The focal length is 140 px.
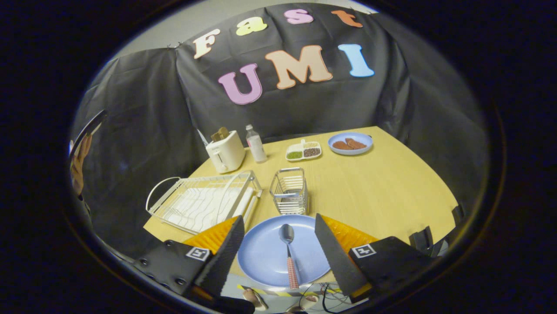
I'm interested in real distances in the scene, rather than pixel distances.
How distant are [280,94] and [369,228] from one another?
0.85 meters

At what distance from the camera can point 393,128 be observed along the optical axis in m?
0.68

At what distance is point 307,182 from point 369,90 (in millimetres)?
718

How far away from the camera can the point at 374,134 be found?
0.58 m

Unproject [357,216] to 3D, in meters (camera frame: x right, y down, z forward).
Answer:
(0.180, 0.145, 0.281)

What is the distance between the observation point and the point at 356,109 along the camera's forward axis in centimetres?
70.4

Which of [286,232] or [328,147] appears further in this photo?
[328,147]

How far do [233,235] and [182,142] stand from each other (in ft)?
3.53

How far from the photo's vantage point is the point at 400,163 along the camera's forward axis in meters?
0.36

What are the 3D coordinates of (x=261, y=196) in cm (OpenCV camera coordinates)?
(-6.4, 12.4, 45.1)

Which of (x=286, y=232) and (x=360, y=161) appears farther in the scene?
(x=360, y=161)

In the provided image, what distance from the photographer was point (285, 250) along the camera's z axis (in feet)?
0.83

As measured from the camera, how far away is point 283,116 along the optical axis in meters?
0.85

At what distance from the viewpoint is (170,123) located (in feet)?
2.53

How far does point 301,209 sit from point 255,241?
140 millimetres

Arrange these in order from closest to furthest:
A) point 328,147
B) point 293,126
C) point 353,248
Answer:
1. point 353,248
2. point 328,147
3. point 293,126

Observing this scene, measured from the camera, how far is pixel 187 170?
0.91m

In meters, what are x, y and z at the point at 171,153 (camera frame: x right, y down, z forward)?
(-0.780, -0.073, 0.789)

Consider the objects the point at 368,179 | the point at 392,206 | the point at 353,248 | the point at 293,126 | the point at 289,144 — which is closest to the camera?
the point at 353,248

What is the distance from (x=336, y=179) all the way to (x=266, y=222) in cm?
25.7

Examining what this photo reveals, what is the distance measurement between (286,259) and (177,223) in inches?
16.74

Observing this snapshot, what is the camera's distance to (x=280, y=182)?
1.273 feet

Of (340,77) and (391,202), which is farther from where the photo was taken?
(340,77)
